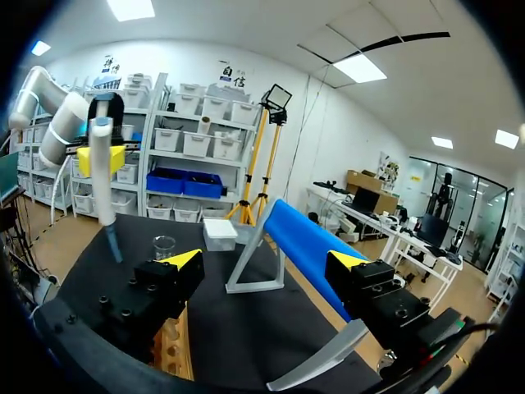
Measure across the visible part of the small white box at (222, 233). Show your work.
Real size ≈ 11.7 cm
Edge pixels: (203, 235), (237, 233)
Size in pixels = √((237 - 203)² + (235 - 233)²) = 34 px
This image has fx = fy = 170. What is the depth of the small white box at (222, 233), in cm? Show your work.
Depth = focal length · real size / size in pixels = 170 · 11.7 / 34 = 58.5 cm
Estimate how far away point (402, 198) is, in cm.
447.9
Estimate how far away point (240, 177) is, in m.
2.332
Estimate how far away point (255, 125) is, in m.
1.834
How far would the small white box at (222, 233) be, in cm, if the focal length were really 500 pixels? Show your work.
Depth = focal length · real size / size in pixels = 500 · 11.7 / 34 = 172.1 cm
